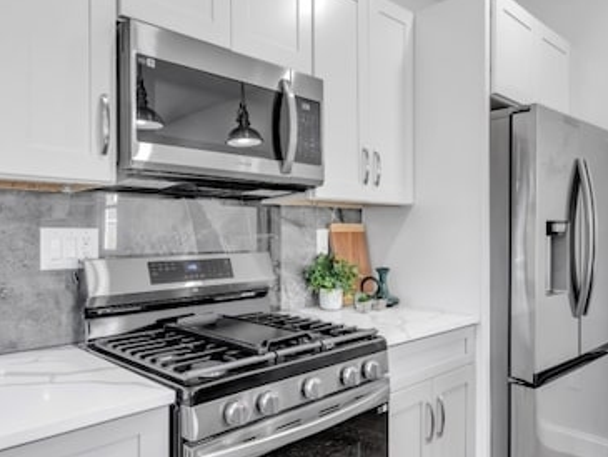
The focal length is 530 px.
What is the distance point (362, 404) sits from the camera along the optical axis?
1.66m

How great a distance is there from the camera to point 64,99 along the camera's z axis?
141 centimetres

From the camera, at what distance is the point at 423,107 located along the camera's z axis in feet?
8.26

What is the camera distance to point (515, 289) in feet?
7.24

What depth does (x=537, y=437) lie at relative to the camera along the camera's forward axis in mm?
2171

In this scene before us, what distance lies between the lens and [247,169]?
173cm

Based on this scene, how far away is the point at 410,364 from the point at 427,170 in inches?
37.9

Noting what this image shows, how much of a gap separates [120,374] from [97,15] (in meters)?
0.99

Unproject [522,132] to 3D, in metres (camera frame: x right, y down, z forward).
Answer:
(0.90, -0.40, 2.22)

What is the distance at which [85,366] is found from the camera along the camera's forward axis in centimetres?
142

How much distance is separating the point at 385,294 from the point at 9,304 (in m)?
1.62

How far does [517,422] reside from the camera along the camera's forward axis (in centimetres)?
220

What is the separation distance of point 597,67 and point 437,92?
1.18 meters

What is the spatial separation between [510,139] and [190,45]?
4.56ft

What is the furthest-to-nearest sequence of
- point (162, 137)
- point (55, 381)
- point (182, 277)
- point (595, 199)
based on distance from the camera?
point (595, 199) > point (182, 277) > point (162, 137) > point (55, 381)

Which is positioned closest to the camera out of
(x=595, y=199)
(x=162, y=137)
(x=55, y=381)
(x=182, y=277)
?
(x=55, y=381)

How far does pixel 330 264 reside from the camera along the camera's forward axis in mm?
2504

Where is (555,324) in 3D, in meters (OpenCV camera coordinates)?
(1.09, 0.42, 2.29)

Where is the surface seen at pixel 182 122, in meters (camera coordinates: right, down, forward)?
(-0.37, -0.32, 1.58)

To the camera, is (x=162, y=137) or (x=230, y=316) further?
(x=230, y=316)

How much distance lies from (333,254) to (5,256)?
58.4 inches

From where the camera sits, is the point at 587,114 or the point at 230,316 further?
the point at 587,114

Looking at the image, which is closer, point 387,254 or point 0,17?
point 0,17
